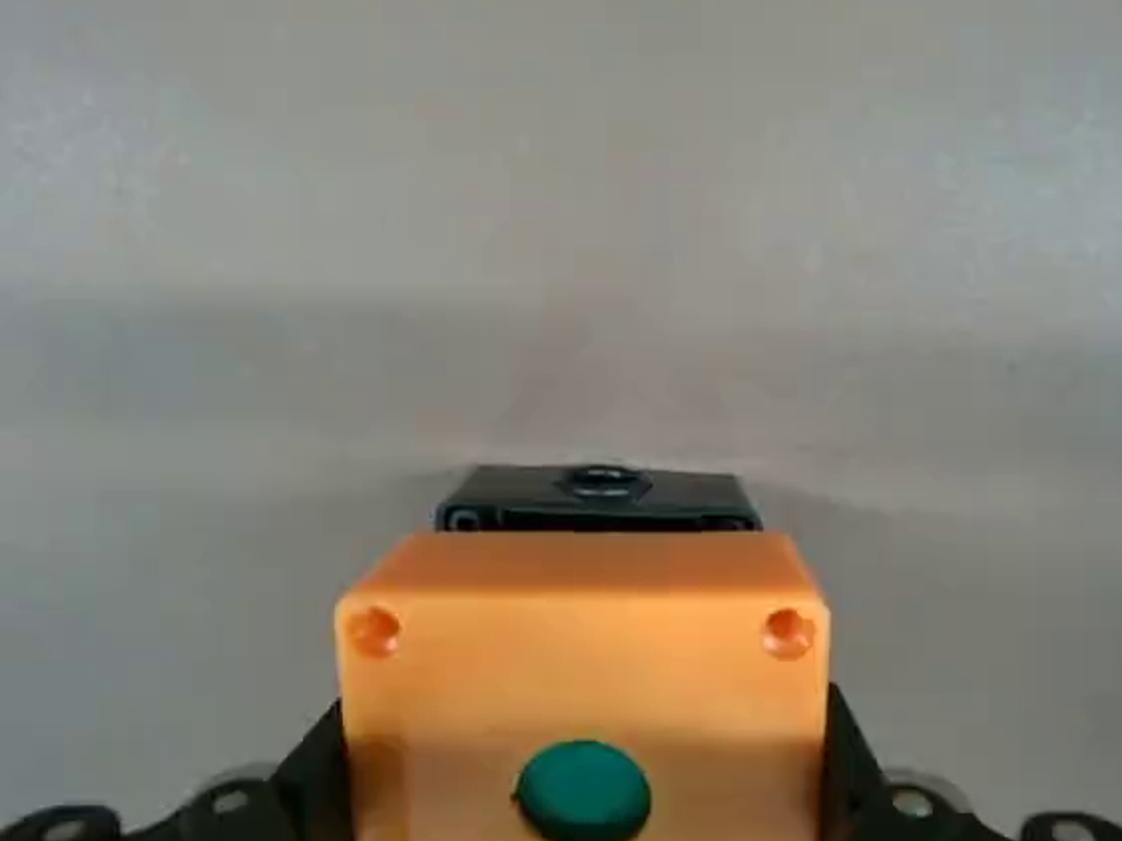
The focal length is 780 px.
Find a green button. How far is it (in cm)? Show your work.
Location: (586, 794)
Opposite edges: (513, 797), (650, 797)
Size in pixels = 650 - 513 = 137 px
Physical size: about 2.1 cm
Depth = focal length * physical size / size in pixels = 780 * 2.1 / 137 = 12.0 cm
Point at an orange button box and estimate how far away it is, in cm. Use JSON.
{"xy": [578, 658], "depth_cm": 11.6}
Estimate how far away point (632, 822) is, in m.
0.121
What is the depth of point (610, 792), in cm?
12.0
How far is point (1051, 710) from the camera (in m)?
0.208
